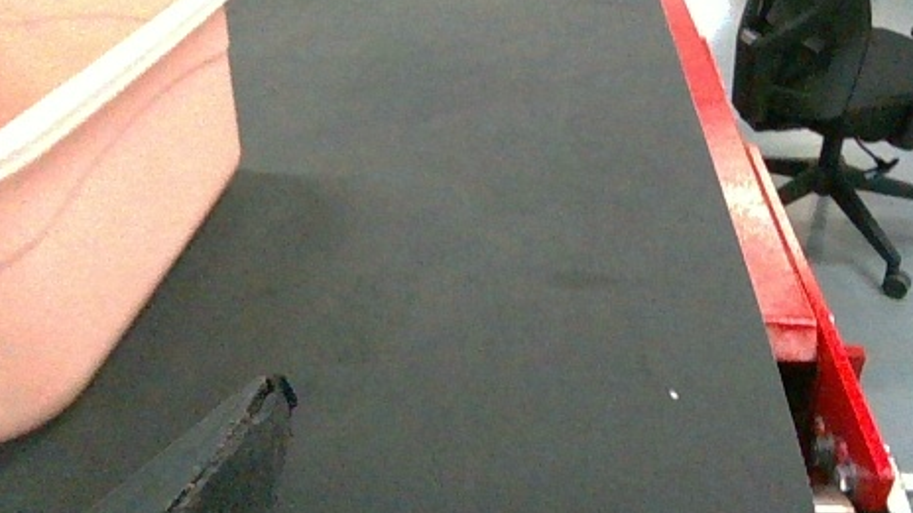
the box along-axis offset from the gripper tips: 0.189 meters
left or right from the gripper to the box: Left
